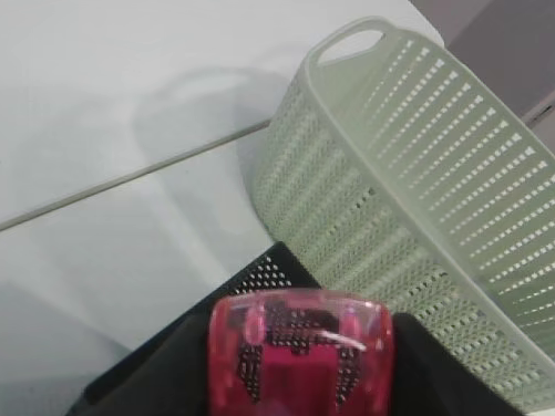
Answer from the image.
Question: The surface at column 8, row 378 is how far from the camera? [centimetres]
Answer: 20.6 cm

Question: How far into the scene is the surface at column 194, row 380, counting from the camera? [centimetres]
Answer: 9.4 cm

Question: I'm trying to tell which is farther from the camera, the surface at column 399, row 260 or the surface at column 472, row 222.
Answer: The surface at column 472, row 222

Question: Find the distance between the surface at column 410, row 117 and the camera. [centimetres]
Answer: 37.0 cm

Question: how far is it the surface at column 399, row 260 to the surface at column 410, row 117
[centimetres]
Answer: 16.0 cm

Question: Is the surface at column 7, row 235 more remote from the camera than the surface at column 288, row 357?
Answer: Yes

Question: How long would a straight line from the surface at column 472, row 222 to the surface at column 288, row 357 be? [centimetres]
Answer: 30.2 cm

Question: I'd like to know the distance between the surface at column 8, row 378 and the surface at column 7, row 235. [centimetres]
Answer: 6.2 cm

